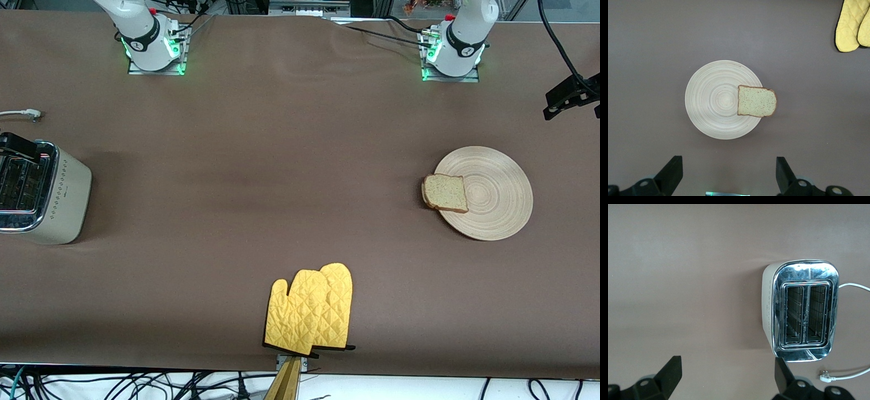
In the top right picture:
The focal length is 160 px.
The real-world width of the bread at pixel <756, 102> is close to 5.5 inches.
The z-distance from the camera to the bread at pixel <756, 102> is 22.6 inches.
